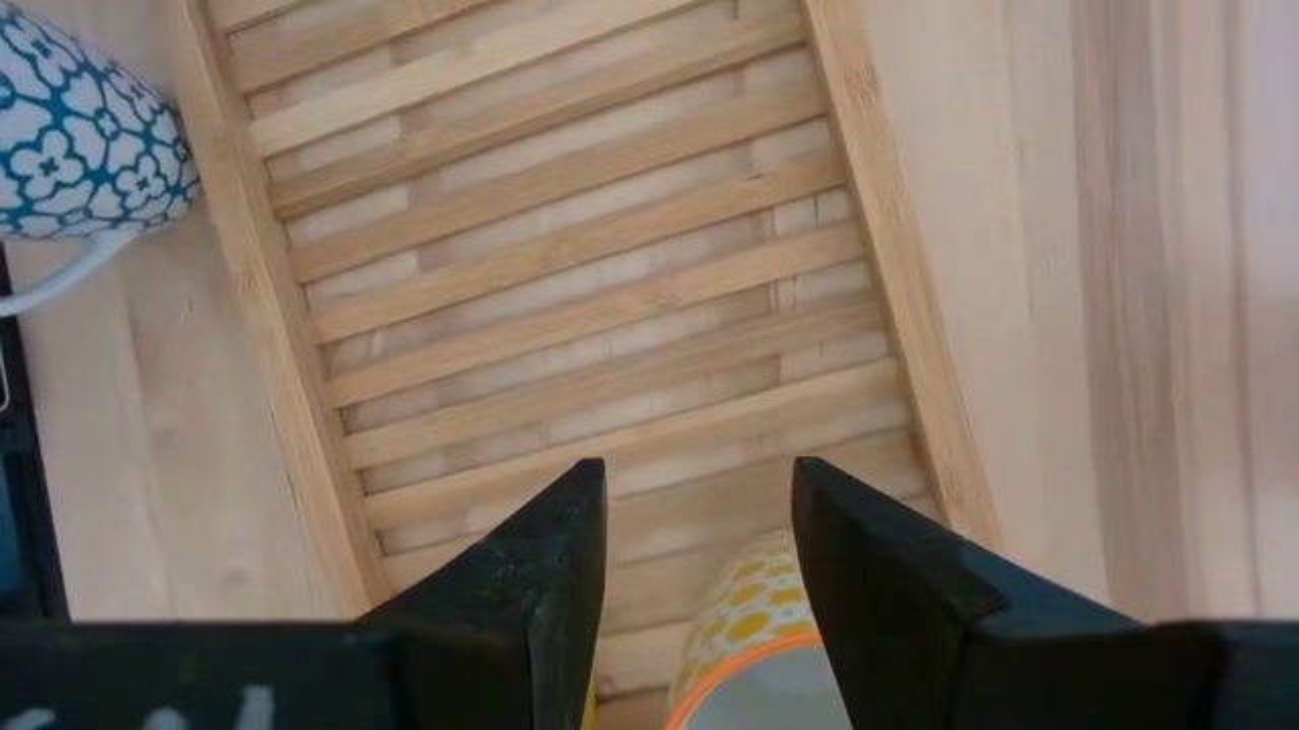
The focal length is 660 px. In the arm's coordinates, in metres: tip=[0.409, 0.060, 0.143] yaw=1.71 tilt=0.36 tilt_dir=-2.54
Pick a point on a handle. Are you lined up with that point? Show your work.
Handle: pixel (110, 242)
Going straight down, the gripper lands at: (737, 402)
Gap right in the picture ≈ -0.240 m
Gap up in the picture ≈ 0.061 m
Picture right, in the arm's axes = (cos(yaw), sin(yaw)) = (cos(1.71), sin(1.71)) = (-0.139, 0.990)
Picture up, in the arm's axes = (-sin(yaw), cos(yaw)) = (-0.990, -0.139)
Move = gap right × picture right + gap up × picture up = -0.240 × (-0.139, 0.990) + 0.061 × (-0.990, -0.139) = (-0.027, -0.246) m
New position = tip + move = (0.409, 0.060) + (-0.027, -0.246) = (0.382, -0.186) m
Length of the move = √((-0.027)² + (-0.246)²) = 0.247 m
Lined up (within 0.02 m)? 0.247 ≥ 0.02, so no
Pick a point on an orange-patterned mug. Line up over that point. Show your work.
Orange-patterned mug: pixel (768, 637)
Going straight down, the gripper lands at: (737, 402)
Gap right in the picture ≈ 0.011 m
Gap up in the picture ≈ -0.045 m
Picture right, in the arm's axes = (cos(yaw), sin(yaw)) = (cos(1.71), sin(1.71)) = (-0.139, 0.990)
Picture up, in the arm's axes = (-sin(yaw), cos(yaw)) = (-0.990, -0.139)
Move = gap right × picture right + gap up × picture up = 0.011 × (-0.139, 0.990) + (-0.045) × (-0.990, -0.139) = (0.043, 0.017) m
New position = tip + move = (0.409, 0.060) + (0.043, 0.017) = (0.452, 0.077) m
Length of the move = √(0.043² + 0.017²) = 0.046 m
Lined up to begin with (within 0.02 m)? 0.046 ≥ 0.02, so no
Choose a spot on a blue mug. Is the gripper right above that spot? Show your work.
Blue mug: pixel (96, 163)
Going straight down, the gripper lands at: (737, 402)
Gap right in the picture ≈ -0.217 m
Gap up in the picture ≈ 0.084 m
Picture right, in the arm's axes = (cos(yaw), sin(yaw)) = (cos(1.71), sin(1.71)) = (-0.139, 0.990)
Picture up, in the arm's axes = (-sin(yaw), cos(yaw)) = (-0.990, -0.139)
Move = gap right × picture right + gap up × picture up = -0.217 × (-0.139, 0.990) + 0.084 × (-0.990, -0.139) = (-0.053, -0.227) m
New position = tip + move = (0.409, 0.060) + (-0.053, -0.227) = (0.356, -0.167) m
Length of the move = √((-0.053)² + (-0.227)²) = 0.233 m
Lined up (within 0.02 m)? 0.233 ≥ 0.02, so no
